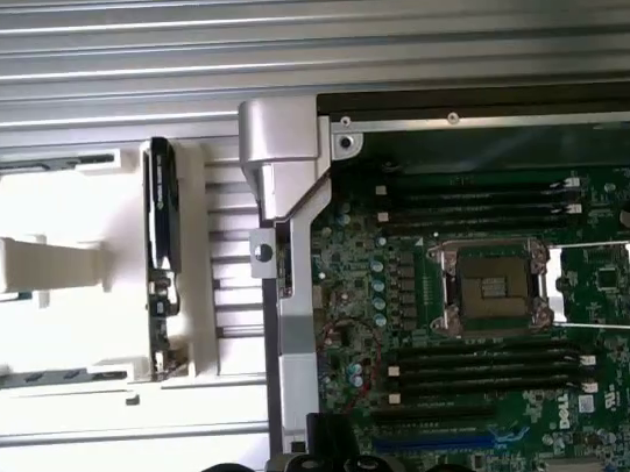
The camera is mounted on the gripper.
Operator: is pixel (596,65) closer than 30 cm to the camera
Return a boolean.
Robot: False
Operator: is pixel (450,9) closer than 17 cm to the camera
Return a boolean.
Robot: False
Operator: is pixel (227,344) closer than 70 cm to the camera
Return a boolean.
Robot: True
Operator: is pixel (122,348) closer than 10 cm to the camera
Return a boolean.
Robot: False
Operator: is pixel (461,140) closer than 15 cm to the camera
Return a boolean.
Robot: False
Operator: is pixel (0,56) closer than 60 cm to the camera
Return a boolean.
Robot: True
